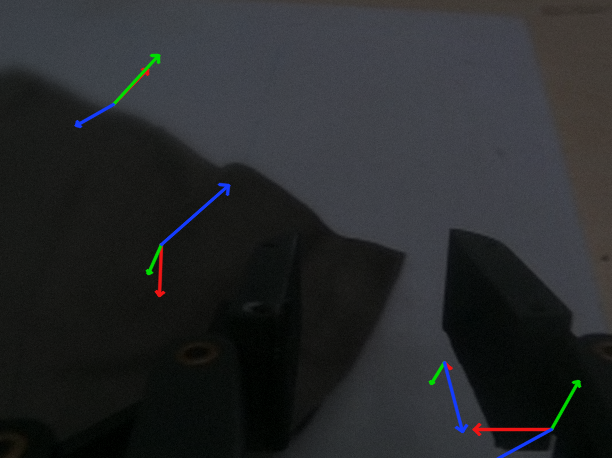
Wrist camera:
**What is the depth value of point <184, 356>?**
~70 mm

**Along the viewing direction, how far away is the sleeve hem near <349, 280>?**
~159 mm

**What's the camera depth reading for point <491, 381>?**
~80 mm

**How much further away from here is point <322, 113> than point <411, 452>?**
~90 mm

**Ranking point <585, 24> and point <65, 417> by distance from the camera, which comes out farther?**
point <585, 24>

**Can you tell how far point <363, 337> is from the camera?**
~146 mm

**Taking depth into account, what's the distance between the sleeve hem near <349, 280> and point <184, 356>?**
~94 mm

